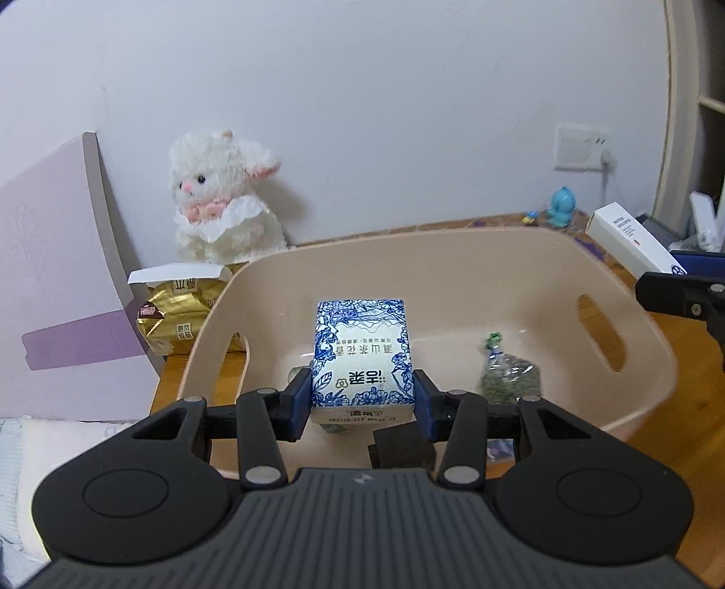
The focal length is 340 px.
How much jaw opening does the blue-and-white patterned box require?
(1) 0.045 m (2) 0.074 m (3) 0.016 m (4) 0.027 m
(1) 0.045 m
Which is closer to where the photo was taken from, the beige plastic basket or the white plush lamb?
(1) the beige plastic basket (2) the white plush lamb
(1) the beige plastic basket
In this picture, how far from the camera is the blue-and-white patterned box?
(1) 0.150 m (2) 0.091 m
(1) 0.150 m
